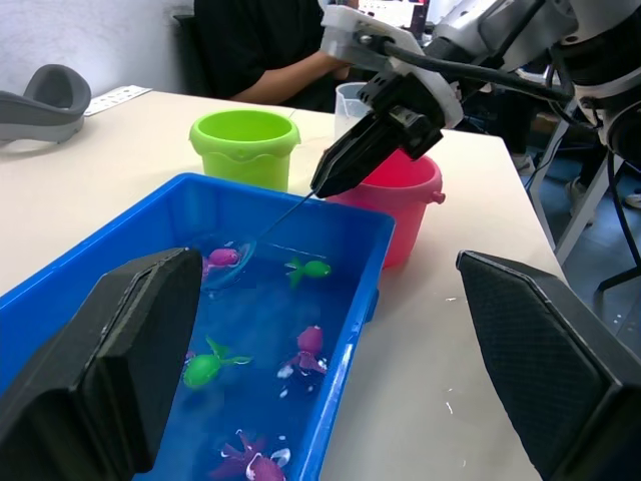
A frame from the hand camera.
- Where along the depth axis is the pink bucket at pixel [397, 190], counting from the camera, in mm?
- ~317 millimeters
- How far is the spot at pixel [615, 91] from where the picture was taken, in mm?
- ~290 millimeters
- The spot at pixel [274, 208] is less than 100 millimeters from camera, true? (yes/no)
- No
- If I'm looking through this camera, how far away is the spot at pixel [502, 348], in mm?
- ~81 millimeters
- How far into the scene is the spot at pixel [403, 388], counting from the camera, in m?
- ~0.274 meters
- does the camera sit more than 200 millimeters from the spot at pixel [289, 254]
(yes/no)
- Yes
